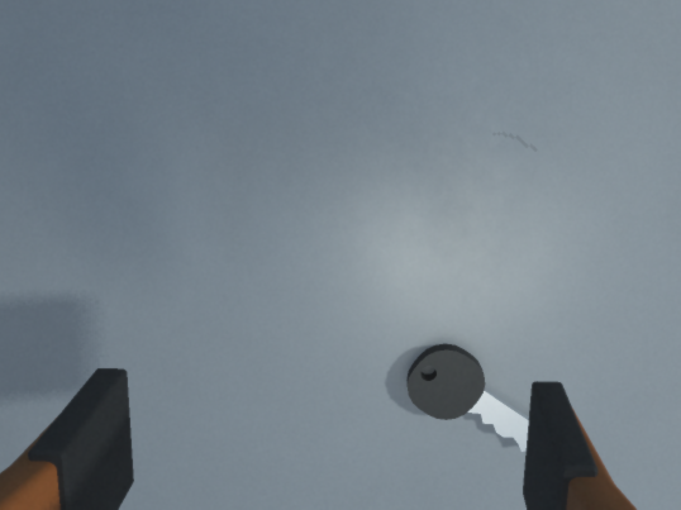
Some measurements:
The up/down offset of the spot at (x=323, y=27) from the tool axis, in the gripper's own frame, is 6.7 cm up.
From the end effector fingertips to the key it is 6.5 cm.
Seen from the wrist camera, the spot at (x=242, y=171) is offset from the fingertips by 2.4 cm to the left.
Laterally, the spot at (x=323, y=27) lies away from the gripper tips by 0.5 cm to the left.
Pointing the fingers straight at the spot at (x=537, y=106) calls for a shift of 4.4 cm to the right and 4.9 cm up.
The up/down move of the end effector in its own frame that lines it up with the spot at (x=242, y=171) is 3.4 cm up.
